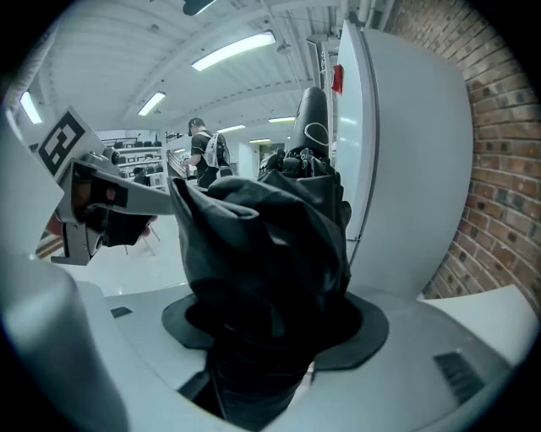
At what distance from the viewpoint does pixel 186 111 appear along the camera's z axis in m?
2.735

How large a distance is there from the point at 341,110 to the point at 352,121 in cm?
26.0

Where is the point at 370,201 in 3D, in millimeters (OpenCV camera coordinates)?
(314, -43, 344)

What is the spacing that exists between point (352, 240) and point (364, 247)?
6.3cm

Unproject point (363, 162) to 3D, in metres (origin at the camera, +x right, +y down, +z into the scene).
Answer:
(0.277, -0.159, 0.322)

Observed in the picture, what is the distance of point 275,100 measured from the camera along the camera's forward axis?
9.088 feet

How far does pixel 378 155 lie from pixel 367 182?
0.089m

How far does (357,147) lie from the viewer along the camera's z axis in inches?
13.45

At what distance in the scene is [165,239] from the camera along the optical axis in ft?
5.228

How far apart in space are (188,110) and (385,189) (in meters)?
4.742

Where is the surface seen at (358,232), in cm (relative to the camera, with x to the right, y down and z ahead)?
(30.0, 6.1, 38.8)

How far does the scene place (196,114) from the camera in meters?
2.988

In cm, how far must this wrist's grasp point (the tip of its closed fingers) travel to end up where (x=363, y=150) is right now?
42.7

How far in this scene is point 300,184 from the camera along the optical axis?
3.42 inches

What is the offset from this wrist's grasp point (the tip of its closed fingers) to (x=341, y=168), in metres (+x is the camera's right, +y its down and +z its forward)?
(0.360, -0.287, 0.466)

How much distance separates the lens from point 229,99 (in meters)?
2.530

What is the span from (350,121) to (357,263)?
563 mm

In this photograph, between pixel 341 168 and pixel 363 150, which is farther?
pixel 341 168

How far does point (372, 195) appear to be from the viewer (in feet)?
1.103

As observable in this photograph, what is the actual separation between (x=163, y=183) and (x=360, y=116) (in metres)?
5.429

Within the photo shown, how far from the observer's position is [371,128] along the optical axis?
10.78 inches
